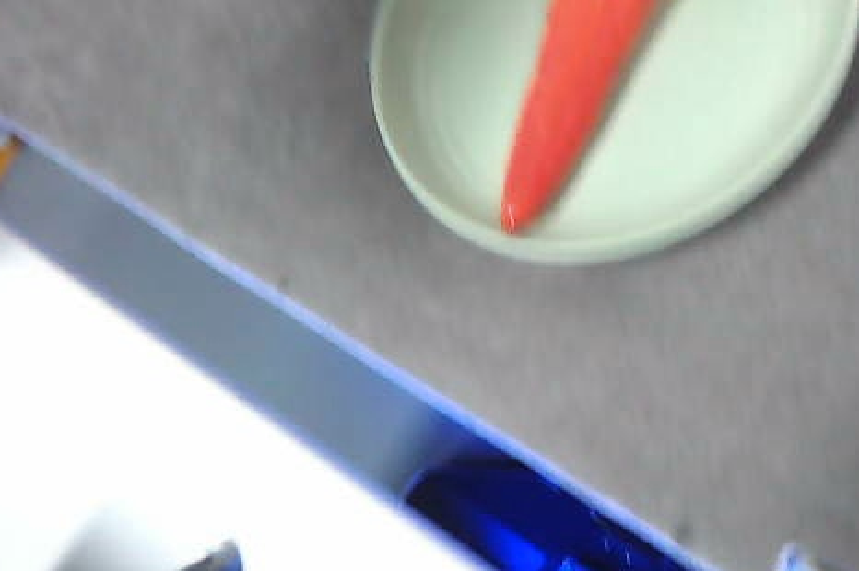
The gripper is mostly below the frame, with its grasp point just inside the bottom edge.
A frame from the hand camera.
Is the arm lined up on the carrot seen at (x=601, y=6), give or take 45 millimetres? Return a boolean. False
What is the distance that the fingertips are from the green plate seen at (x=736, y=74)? 275 millimetres
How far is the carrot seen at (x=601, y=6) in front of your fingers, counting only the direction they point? 259 millimetres
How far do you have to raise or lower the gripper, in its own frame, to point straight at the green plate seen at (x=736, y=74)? 76 millimetres up
